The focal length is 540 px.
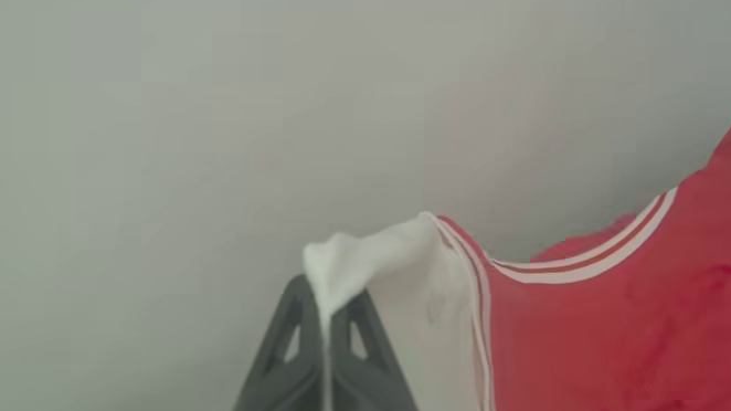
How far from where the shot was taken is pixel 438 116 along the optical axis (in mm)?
406

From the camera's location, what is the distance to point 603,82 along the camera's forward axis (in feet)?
1.465

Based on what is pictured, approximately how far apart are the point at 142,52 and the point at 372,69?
143mm

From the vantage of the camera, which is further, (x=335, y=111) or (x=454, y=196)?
(x=454, y=196)

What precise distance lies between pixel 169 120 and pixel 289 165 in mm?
85

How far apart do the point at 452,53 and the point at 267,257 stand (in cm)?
20.0

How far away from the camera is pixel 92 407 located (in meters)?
0.424

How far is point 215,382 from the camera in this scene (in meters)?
0.458

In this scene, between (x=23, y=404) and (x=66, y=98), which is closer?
(x=66, y=98)

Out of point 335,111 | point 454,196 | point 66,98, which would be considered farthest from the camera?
point 454,196

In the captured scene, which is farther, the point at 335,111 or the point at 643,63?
the point at 643,63

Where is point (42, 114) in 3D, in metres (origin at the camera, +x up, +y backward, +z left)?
(0.052, -0.307, 0.185)

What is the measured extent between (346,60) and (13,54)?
0.189m

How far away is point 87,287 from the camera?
0.371 meters

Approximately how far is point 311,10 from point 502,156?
19.9cm

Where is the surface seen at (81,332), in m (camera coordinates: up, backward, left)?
(-0.093, -0.387, 0.211)

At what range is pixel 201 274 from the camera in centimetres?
39.9

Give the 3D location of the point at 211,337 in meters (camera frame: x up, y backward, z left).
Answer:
(-0.108, -0.432, 0.127)

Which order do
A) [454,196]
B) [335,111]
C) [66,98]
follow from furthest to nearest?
[454,196]
[335,111]
[66,98]

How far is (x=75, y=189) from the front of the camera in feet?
1.097

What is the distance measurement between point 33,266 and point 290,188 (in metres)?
0.180

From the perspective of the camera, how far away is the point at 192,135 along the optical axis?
34.5 cm

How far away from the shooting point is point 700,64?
47.8cm
